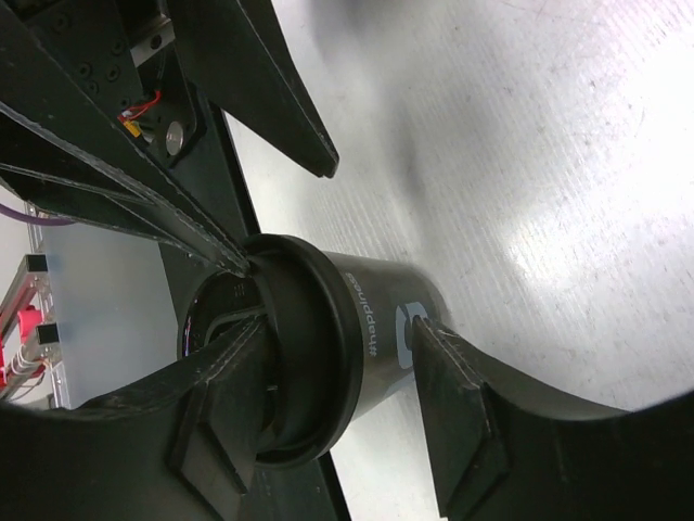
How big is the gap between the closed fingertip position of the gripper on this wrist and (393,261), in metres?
0.096

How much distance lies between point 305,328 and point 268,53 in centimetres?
9.0

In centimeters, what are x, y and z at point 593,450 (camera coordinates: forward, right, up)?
(4.7, 2.8, -2.2)

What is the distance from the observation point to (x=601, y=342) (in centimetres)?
17.2

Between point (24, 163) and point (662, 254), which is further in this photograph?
point (662, 254)

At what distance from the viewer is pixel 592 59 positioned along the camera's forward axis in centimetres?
17.2

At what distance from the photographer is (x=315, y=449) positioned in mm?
146

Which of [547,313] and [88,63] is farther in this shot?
[547,313]

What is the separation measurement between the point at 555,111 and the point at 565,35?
0.103 feet

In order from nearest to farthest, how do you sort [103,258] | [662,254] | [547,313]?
[662,254] < [547,313] < [103,258]

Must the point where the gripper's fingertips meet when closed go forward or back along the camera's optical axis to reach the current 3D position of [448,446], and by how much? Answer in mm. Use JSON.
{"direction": "back", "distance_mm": 36}

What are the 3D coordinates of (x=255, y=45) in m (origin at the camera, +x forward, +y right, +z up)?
(0.138, -0.029, 0.070)

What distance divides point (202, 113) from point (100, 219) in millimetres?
252

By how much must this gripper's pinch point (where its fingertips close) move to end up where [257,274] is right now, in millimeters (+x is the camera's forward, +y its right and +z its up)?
(-4, -27, 14)

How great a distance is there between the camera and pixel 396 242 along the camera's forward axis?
23.8 centimetres

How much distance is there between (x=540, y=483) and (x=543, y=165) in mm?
157

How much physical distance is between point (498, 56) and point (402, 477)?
223 mm

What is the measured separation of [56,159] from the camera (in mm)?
125

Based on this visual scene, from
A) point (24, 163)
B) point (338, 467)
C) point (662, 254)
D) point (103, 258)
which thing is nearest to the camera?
point (24, 163)

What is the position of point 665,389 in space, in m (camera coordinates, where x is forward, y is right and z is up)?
(0.159, 0.121, -0.049)

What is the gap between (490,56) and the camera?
0.201 m

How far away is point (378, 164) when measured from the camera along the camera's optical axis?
245 millimetres

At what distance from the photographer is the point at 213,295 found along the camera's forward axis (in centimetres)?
16.7

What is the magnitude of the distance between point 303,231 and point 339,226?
0.033 m

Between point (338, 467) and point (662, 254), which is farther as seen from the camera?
point (338, 467)

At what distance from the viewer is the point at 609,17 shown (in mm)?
168

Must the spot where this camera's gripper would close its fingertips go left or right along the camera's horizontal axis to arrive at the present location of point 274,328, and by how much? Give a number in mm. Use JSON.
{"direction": "left", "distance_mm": 19}
